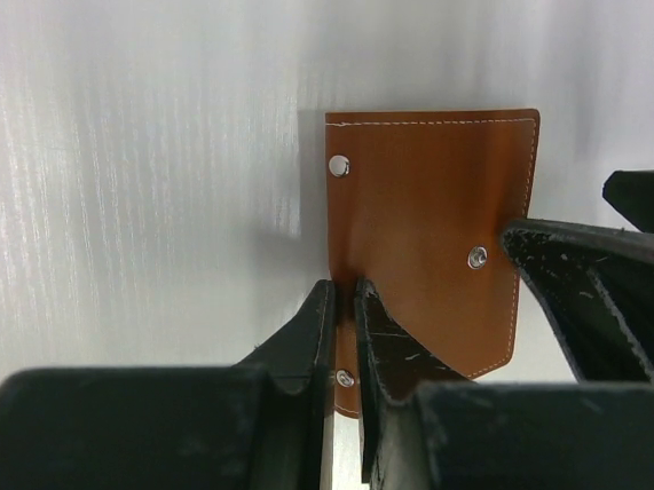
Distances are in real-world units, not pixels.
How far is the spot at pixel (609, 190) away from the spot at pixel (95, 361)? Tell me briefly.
That's roughly 204 mm.
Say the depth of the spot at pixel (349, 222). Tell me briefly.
Roughly 137 mm.
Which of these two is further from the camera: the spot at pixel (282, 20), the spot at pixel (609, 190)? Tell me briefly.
The farther one is the spot at pixel (609, 190).
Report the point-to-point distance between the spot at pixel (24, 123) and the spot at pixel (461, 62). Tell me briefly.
Just about 136 mm.
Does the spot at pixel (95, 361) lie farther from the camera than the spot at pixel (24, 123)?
Yes
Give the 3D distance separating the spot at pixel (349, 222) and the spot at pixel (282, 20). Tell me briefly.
The distance is about 63 mm.
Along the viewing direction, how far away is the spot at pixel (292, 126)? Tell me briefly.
It's roughly 140 mm from the lens.
